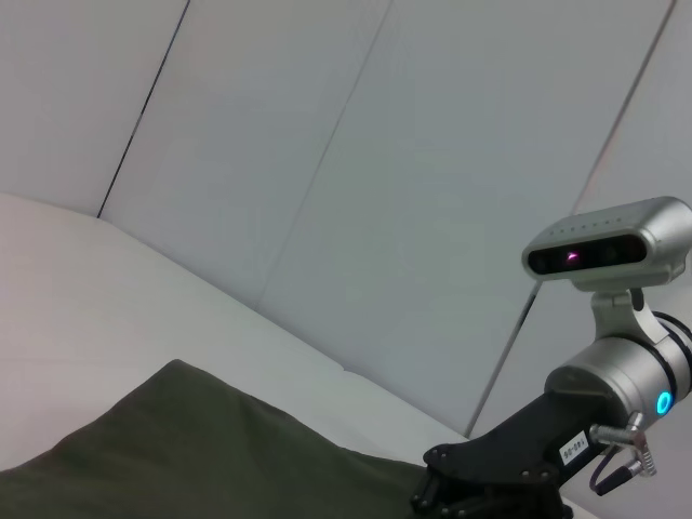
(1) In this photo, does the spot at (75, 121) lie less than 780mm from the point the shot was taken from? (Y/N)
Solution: N.
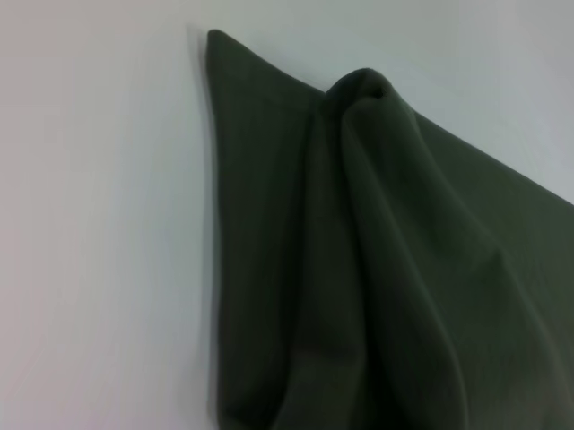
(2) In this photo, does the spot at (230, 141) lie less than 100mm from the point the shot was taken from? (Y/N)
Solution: N.
